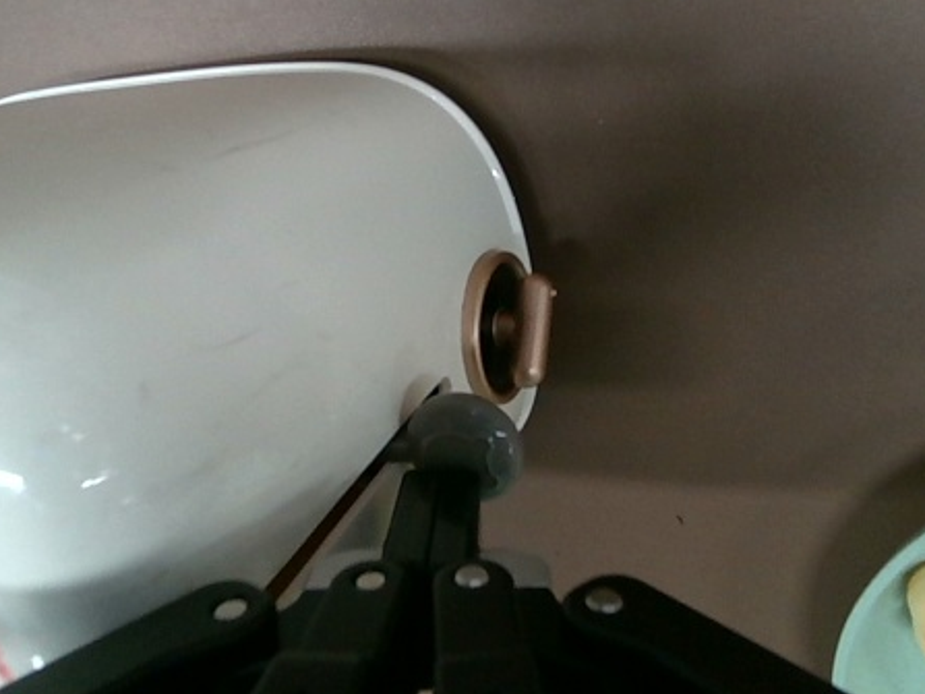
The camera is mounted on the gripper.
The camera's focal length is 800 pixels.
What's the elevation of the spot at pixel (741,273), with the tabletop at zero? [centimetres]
Relative to the tabletop, the height of the spot at pixel (741,273) is 0.0 cm.
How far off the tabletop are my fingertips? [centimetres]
The tool tip's height over the tabletop is 10.1 cm.
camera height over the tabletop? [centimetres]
The lens's height over the tabletop is 21.1 cm.
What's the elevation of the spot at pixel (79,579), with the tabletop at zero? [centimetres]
The spot at pixel (79,579) is 15.6 cm above the tabletop.
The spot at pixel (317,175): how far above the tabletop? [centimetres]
Relative to the tabletop, the height of the spot at pixel (317,175) is 7.4 cm.
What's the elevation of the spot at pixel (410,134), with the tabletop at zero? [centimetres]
Measured up from the tabletop, the spot at pixel (410,134) is at 3.7 cm.
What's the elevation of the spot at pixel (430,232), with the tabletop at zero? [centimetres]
Measured up from the tabletop, the spot at pixel (430,232) is at 5.6 cm.
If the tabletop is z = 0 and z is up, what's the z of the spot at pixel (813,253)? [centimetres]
The spot at pixel (813,253) is 0.0 cm above the tabletop.
